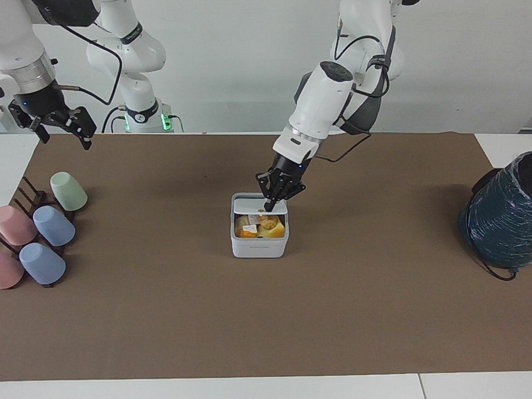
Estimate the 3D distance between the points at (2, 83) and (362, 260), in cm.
89.6
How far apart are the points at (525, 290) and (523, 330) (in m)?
0.117
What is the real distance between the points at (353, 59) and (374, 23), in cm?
43.0
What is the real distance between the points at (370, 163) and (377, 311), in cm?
51.4
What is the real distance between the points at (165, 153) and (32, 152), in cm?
45.3
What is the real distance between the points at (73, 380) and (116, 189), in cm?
54.5
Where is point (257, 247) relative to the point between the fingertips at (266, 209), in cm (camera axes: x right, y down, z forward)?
-2.2, 10.2, 5.6
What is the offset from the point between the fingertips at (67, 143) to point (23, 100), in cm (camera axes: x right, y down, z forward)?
0.5, -4.9, -14.7
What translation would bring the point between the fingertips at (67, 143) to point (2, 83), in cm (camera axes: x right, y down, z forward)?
0.4, -6.2, -19.3
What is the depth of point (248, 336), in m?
0.833
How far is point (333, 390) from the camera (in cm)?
77.1
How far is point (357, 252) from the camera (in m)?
0.975
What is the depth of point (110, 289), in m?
0.894
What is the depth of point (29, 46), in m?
0.515
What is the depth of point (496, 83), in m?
1.864
